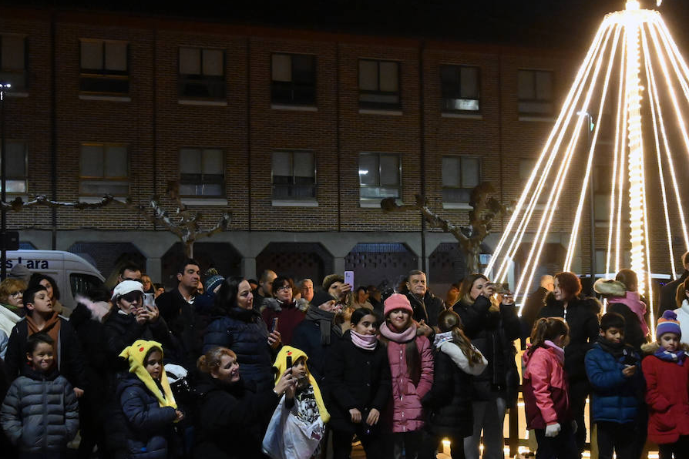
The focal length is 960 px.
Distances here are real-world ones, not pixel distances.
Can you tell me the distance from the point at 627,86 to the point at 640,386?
4805 millimetres

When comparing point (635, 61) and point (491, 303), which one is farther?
point (635, 61)

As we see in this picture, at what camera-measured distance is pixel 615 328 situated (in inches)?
325

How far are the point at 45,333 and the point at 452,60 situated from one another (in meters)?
26.1

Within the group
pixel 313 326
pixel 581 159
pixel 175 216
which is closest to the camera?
pixel 313 326

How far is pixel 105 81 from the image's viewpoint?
2890 cm

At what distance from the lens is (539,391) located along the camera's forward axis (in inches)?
318

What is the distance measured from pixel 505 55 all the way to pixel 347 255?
881cm

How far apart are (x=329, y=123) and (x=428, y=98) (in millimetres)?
3595

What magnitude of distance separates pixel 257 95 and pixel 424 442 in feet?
76.7

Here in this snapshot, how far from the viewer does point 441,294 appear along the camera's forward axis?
3299 cm

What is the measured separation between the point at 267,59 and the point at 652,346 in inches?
932

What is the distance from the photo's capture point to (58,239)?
2810 centimetres

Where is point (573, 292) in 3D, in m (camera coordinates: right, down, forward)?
(2.23, 0.61, 9.37)

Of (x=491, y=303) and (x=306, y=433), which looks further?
(x=491, y=303)

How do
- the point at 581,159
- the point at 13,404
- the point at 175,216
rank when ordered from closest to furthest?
the point at 13,404, the point at 175,216, the point at 581,159

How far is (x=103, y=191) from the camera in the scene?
94.4 feet

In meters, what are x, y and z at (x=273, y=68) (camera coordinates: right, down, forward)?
(-2.26, -5.14, 30.69)

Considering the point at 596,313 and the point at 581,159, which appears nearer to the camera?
the point at 596,313

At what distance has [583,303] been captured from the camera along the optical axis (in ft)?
30.7

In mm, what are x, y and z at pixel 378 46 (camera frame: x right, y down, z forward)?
(1107, -6044, 31652)

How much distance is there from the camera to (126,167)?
1143 inches

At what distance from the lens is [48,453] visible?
23.7ft
